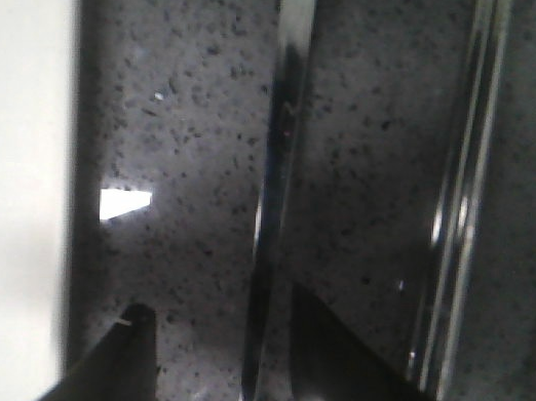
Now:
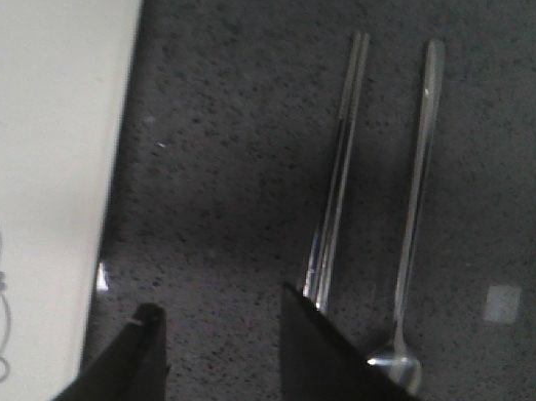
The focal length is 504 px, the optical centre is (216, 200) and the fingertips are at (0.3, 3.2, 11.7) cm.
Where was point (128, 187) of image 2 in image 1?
[114, 168]
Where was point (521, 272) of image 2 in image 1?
out of view
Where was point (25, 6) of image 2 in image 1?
out of view
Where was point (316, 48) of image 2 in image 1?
out of view
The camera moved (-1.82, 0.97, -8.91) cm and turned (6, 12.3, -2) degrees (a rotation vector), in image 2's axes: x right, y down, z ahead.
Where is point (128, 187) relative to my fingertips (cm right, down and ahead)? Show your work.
Match in image 1: (114, 168)
Lens distortion: small
With the camera's turn undone = (114, 168) rotated by (-6, -12.3, 2) degrees = (-5, 215)
Disparity in x = -5 - 128 = -133 px
Pixels from centre = -5 - 216 = -221 px
Depth = (focal length * move right - pixels from centre * move ahead) / disparity = (504 * (-1.82) - (-221) * (-8.91)) / (-133) = (-917.28 - 1969.11) / (-133) = -2886.39 / (-133) = 21.7 cm
Right of the camera = (x - centre x) * depth / focal length = (128 - 216) * 21.7 / 504 = -3.8 cm
Down from the camera = (y - centre y) * depth / focal length = (187 - 200) * 21.7 / 504 = -0.6 cm
From the fingertips = (right, down, depth) - fingertips = (-3.8, -0.6, 21.7) - (0.3, 3.2, 11.7) = (-4.1, -3.8, 10.0) cm
Between the fingers? no
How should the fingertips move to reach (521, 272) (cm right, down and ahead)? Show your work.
Match in image 1: out of view, so can't triangulate
Estimated depth ≈ 24.7 cm
Right of the camera ≈ 14.7 cm
Down from the camera ≈ 3.5 cm
From the fingertips = (right, down, depth) - fingertips = (14.7, 3.5, 24.7) - (0.3, 3.2, 11.7) = (14.4, 0.3, 13.0) cm
Between the fingers? no
